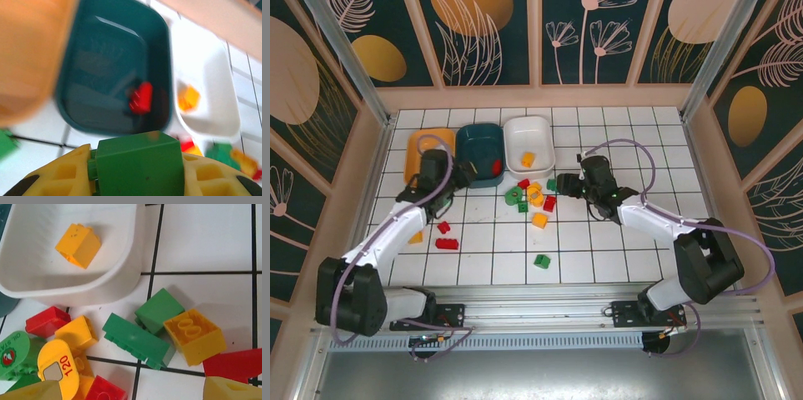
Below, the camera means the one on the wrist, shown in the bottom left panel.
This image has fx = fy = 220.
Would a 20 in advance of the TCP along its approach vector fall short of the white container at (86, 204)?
no
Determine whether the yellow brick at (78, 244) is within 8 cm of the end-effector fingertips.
no
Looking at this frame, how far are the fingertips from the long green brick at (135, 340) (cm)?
around 10.1 cm
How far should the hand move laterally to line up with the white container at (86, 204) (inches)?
left: 2.3 in
